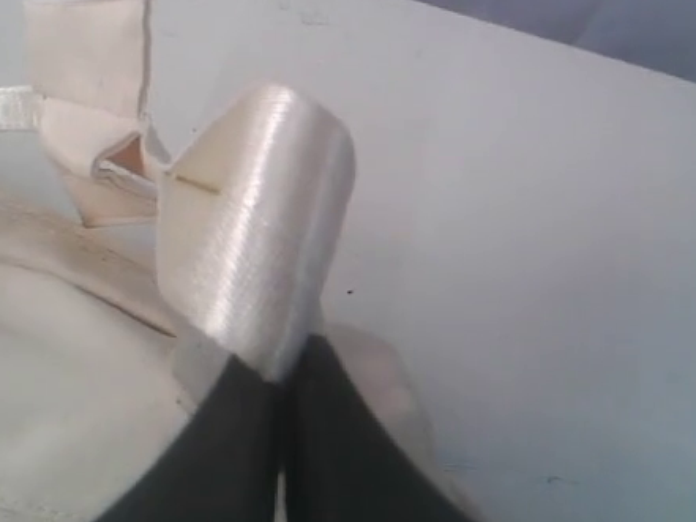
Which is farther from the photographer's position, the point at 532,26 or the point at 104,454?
the point at 532,26

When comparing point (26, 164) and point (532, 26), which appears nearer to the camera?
point (26, 164)

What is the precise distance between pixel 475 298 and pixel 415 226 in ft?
0.149

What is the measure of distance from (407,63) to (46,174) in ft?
0.659

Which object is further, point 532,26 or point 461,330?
point 532,26

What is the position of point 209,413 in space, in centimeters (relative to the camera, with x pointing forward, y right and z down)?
(9.1, -1.6, 1.8)

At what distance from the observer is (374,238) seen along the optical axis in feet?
1.273

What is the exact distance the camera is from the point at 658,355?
15.58 inches

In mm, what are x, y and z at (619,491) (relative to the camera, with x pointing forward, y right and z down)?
(370, 119, 101)

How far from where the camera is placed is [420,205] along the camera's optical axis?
39.8 cm

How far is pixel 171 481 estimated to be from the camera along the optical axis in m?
0.078

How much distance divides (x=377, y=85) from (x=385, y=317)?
12.9 cm

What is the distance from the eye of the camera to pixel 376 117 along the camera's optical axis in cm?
41.1

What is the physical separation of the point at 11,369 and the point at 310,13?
24.8cm

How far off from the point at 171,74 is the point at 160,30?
0.094ft

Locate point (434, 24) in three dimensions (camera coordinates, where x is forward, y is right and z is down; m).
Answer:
(0.439, 0.050, -0.135)

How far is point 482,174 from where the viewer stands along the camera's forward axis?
41.1 centimetres

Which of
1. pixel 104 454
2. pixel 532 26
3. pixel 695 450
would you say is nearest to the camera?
pixel 104 454

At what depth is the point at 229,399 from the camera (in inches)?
3.72

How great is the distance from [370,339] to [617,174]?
0.167 metres

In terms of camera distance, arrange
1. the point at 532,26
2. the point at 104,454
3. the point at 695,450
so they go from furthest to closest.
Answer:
the point at 532,26 → the point at 695,450 → the point at 104,454

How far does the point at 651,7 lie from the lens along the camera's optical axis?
494 mm

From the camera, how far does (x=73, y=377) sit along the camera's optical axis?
0.297m
